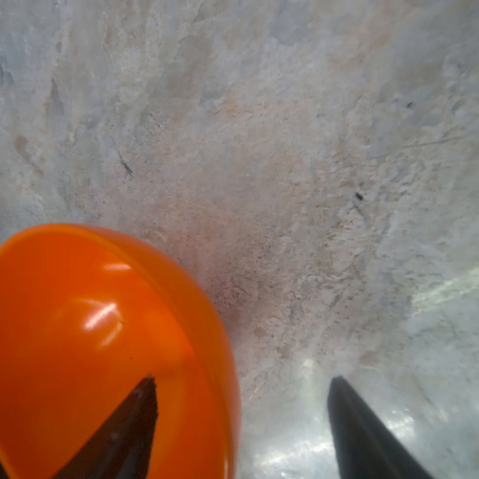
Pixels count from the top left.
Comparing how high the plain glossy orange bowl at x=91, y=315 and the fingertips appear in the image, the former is higher.
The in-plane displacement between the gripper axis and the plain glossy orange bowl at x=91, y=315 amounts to 0.064 meters left and 0.008 meters up.
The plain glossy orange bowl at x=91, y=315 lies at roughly 0.117 meters from the camera.
